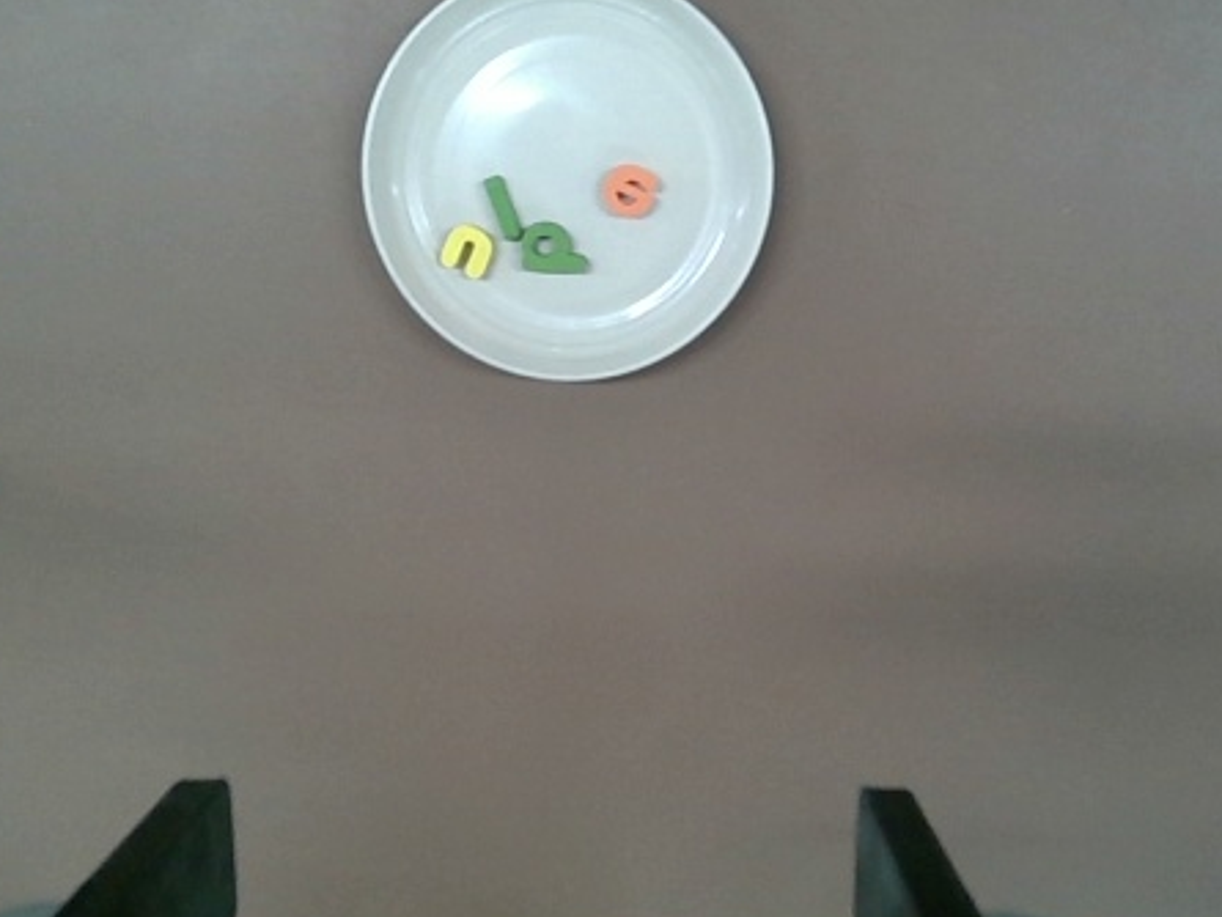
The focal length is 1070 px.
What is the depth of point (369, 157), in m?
0.512
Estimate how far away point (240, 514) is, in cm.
59.0
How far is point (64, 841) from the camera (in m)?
0.645
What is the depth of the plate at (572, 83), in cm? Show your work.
Physical span ≈ 19.8 cm
Edges: (363, 171), (773, 171)
Span in the image = 773 − 363 = 410 px
Distance from the camera = focal length × physical span ÷ span in the image = 1070 × 19.8 ÷ 410 = 51.7 cm
